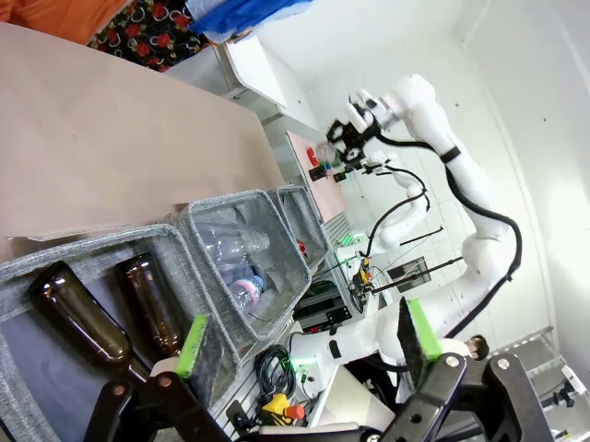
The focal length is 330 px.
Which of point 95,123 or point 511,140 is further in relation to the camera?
point 511,140

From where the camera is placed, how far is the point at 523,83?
2193 millimetres

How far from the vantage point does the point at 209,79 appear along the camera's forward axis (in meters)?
1.566

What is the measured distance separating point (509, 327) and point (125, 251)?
3.756 metres

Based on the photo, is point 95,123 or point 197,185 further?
point 197,185

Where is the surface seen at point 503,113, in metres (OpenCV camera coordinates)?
(2.055, -1.107, 2.721)

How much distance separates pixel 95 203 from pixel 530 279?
147.25 inches

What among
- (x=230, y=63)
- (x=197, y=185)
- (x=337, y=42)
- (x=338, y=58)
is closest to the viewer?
(x=197, y=185)

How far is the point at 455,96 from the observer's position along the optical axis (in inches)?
116.68

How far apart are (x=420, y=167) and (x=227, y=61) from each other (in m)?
2.508

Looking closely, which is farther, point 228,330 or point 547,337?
point 547,337

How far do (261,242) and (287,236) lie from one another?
58 mm

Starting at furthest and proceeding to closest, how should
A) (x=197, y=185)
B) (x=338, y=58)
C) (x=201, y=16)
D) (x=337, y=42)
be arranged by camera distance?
1. (x=338, y=58)
2. (x=337, y=42)
3. (x=201, y=16)
4. (x=197, y=185)

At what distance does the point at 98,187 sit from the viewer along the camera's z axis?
1.294 ft

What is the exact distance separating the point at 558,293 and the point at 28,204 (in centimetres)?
385.3

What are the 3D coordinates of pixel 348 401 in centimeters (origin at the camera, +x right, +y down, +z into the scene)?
(18.9, 63.0, 107.3)

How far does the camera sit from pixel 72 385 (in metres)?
0.257

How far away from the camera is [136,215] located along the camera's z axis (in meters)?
0.450

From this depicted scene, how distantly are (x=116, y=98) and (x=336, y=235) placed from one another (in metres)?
2.086

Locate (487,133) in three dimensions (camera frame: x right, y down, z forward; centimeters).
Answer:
(193.4, -92.7, 290.2)

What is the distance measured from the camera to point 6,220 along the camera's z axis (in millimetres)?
252

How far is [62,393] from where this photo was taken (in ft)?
0.793

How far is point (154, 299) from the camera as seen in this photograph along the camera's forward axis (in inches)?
14.39
